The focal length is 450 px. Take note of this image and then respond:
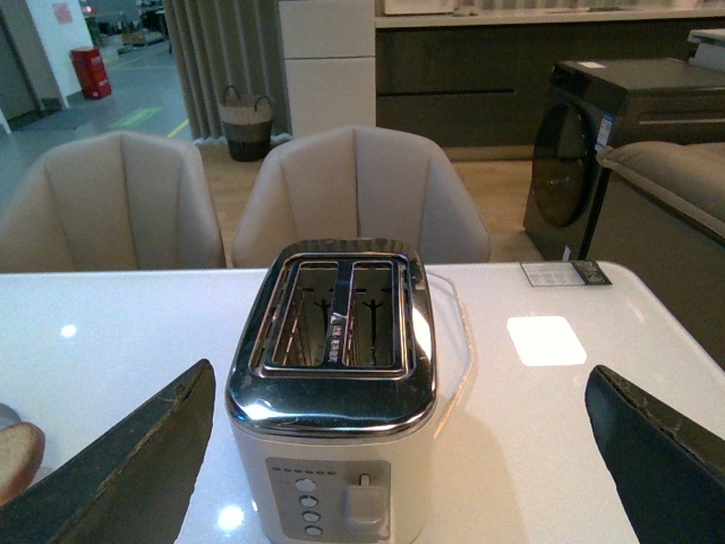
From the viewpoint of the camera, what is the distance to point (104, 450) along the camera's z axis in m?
0.071

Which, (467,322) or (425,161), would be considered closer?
(467,322)

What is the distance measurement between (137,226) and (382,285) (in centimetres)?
74.0

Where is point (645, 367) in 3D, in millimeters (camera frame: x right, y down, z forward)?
(367, 117, 581)

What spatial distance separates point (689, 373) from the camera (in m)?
0.572

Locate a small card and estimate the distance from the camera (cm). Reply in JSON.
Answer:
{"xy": [565, 274], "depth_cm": 74.8}

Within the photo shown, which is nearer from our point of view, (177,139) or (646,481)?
(646,481)

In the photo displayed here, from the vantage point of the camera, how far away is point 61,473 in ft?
0.218

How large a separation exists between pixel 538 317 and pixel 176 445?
64.9 centimetres

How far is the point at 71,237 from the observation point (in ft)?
3.123

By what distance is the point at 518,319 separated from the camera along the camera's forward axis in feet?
2.166

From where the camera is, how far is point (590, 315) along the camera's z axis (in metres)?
0.666

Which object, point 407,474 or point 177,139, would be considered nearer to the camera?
point 407,474

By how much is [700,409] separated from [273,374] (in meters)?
0.512

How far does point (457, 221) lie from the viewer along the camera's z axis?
869mm

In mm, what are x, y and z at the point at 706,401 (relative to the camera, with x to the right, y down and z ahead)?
(411, 149, 534)

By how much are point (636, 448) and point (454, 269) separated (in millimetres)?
701

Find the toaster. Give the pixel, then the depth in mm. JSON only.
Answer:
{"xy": [334, 398], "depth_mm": 295}

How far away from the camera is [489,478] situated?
451 millimetres
